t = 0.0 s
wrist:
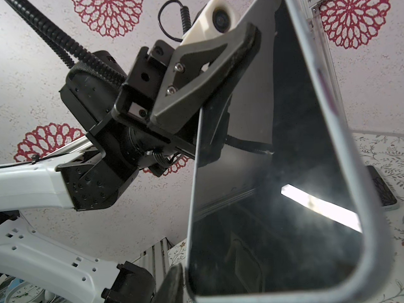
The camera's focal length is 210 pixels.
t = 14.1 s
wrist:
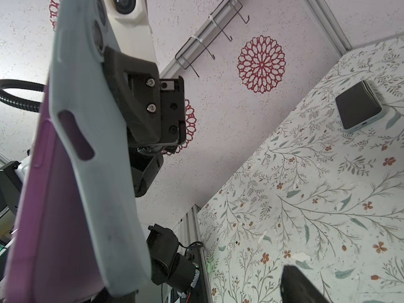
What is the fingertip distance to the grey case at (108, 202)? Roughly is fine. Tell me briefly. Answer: Looks like 54 mm.
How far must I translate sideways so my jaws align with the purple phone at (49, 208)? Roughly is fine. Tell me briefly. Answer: Around 50 mm left.
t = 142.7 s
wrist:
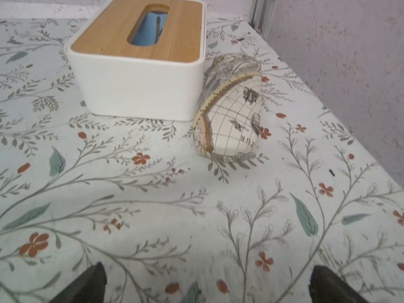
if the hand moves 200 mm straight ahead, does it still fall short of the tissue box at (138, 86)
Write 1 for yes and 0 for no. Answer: 0
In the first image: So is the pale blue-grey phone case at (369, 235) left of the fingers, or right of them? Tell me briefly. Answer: Right for the pale blue-grey phone case at (369, 235).
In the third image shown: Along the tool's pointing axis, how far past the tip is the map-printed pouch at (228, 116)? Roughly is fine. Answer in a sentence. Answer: The map-printed pouch at (228, 116) is 119 mm ahead.
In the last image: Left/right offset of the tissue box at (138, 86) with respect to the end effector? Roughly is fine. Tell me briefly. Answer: About 64 mm left.
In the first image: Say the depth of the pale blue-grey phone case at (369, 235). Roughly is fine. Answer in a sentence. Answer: That's 41 mm.
